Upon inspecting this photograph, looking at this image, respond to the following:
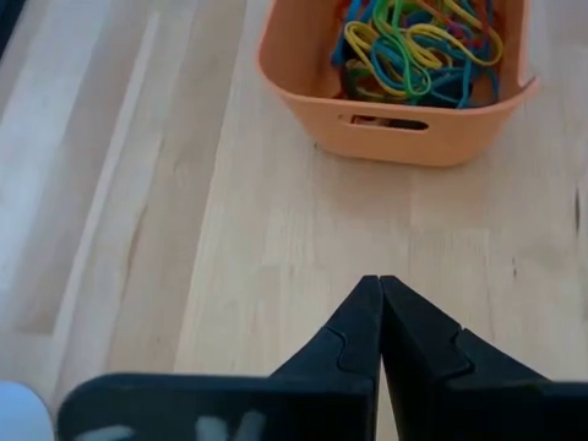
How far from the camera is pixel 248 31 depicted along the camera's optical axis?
0.334 metres

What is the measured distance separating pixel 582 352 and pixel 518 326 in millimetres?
33

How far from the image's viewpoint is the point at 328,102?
0.195 m

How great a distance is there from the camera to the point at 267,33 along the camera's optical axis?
219 millimetres

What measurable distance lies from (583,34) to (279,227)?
248mm

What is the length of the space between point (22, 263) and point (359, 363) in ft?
1.050

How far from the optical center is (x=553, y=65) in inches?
10.00

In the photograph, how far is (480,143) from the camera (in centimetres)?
20.9

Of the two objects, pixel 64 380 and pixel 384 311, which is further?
pixel 64 380

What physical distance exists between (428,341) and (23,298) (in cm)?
31.3

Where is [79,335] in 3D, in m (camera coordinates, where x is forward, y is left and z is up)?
(0.272, 0.141, -0.076)

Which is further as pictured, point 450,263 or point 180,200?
point 180,200

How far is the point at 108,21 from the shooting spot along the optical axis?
380 millimetres

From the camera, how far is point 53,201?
0.318 meters

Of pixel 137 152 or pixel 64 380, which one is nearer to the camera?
pixel 64 380

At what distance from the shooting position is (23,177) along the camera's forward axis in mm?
335

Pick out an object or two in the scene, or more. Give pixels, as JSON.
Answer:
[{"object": "bin", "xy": [407, 124]}]

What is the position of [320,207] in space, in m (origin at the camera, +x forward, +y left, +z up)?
(0.261, -0.018, 0.008)
